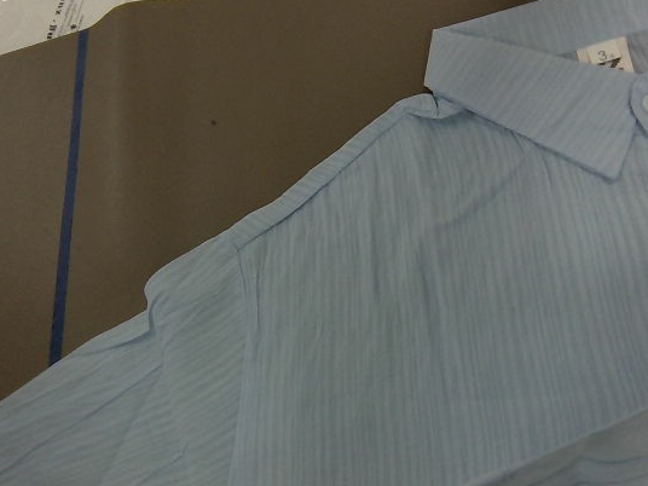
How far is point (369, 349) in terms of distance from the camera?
311 millimetres

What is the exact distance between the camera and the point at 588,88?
1.016ft

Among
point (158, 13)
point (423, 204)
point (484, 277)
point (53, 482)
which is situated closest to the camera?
point (484, 277)

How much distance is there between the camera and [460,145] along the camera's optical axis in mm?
327

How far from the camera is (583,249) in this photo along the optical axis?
28.9 centimetres

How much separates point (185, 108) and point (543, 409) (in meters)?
0.300

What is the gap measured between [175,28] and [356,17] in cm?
14.3

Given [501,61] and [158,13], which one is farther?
[158,13]

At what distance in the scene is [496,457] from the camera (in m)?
0.275

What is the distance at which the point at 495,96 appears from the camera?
1.064 ft

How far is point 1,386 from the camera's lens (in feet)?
1.267

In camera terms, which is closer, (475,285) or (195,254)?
(475,285)

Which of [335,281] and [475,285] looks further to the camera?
[335,281]

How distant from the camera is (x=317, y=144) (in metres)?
0.357

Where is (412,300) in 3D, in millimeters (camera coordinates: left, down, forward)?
(-49, 32, 311)

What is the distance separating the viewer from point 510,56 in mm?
328

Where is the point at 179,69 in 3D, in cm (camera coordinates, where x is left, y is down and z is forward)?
(10.7, -12.8, 41.1)

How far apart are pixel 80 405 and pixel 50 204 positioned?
152 mm

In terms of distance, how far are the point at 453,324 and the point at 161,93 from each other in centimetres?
26.8

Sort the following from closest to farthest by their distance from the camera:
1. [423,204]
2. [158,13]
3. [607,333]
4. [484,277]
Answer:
[607,333] → [484,277] → [423,204] → [158,13]

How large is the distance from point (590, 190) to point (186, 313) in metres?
0.246

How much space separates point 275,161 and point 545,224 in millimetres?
170

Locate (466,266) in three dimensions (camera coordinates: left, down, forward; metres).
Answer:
(-0.078, 0.013, 0.306)
